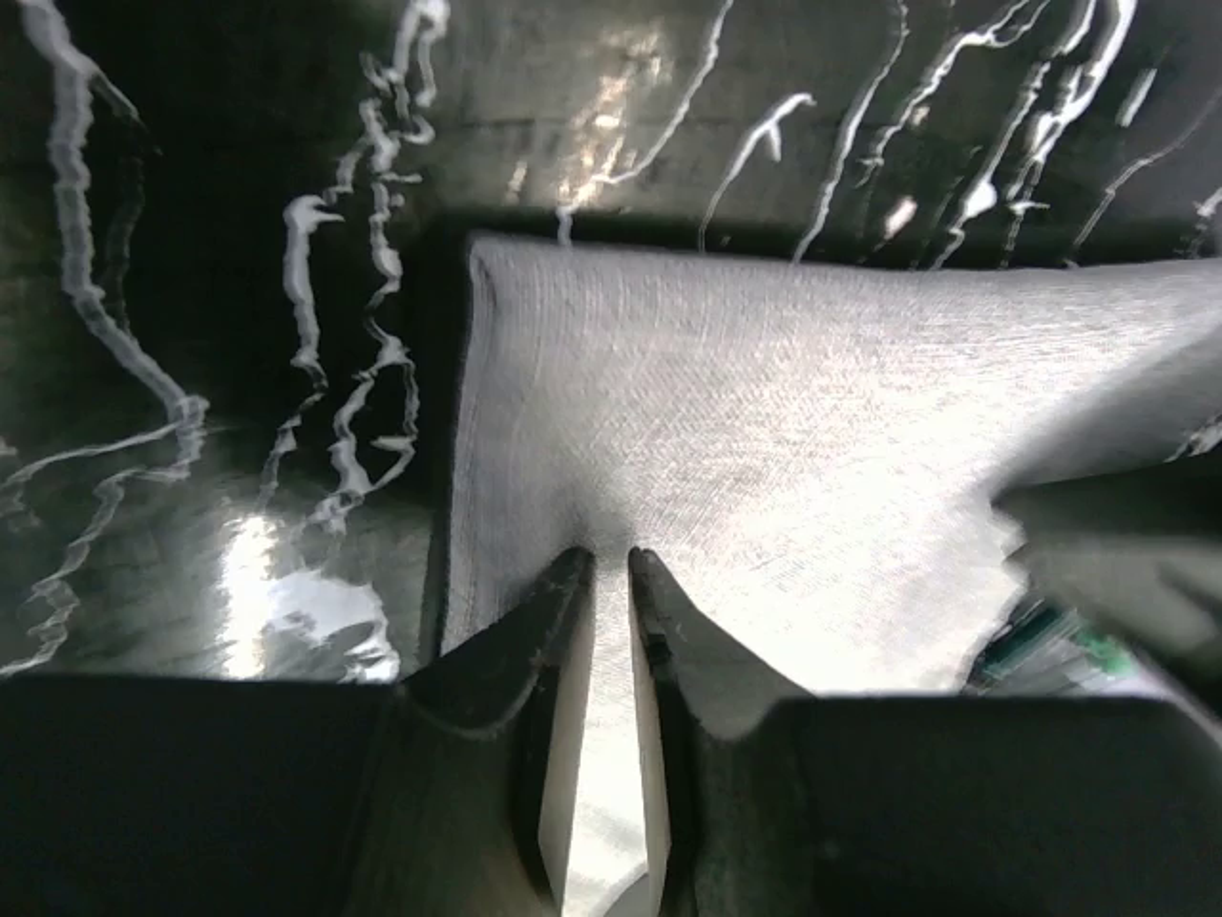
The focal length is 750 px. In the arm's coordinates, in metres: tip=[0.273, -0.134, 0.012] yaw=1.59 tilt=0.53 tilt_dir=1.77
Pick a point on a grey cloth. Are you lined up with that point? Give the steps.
Grey cloth: pixel (808, 434)
Spot straight below the gripper: (598, 554)
Gap right in the picture ≈ 0.050 m
Gap up in the picture ≈ 0.012 m
Picture right, in the arm's axes = (cos(yaw), sin(yaw)) = (cos(1.59), sin(1.59)) = (-0.019, 1.000)
Picture up, in the arm's axes = (-sin(yaw), cos(yaw)) = (-1.000, -0.019)
Move = gap right · picture right + gap up · picture up = 0.050 · (-0.019, 1.000) + 0.012 · (-1.000, -0.019) = (-0.013, 0.050) m
New position = tip + move = (0.273, -0.134) + (-0.013, 0.050) = (0.260, -0.084) m
Distance to move = √((-0.013)² + 0.050²) = 0.052 m
Lined up (within 0.02 m)? 0.052 ≥ 0.02, so no
